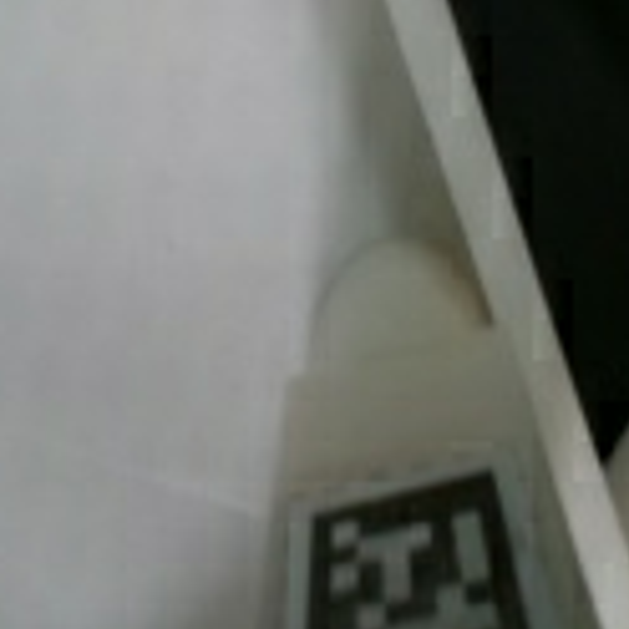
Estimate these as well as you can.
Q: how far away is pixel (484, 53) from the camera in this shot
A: ~12.4 cm
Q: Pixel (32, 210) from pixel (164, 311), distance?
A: ~2.3 cm
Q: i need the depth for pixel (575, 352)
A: ~13.2 cm
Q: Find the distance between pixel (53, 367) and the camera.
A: ~14.2 cm
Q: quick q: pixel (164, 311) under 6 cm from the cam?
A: no
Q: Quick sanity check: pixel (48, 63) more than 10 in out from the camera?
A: no
